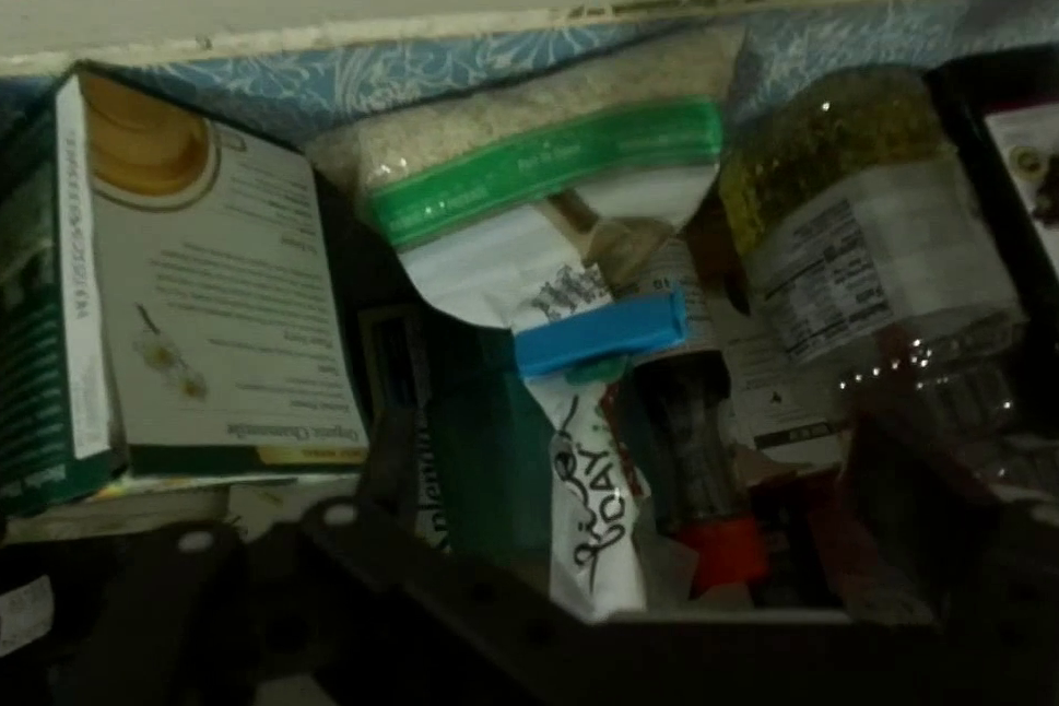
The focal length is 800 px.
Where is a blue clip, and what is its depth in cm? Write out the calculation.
Location: (633, 327)
Edges: (514, 353), (685, 315)
Size in the image = √((685 - 514)² + (353 - 315)²) = 175 px
True size ≈ 5.3 cm
Depth = focal length · true size / size in the image = 800 · 5.3 / 175 = 24.2 cm
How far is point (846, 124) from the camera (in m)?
0.29
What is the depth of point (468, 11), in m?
0.23
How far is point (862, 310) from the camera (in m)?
0.28
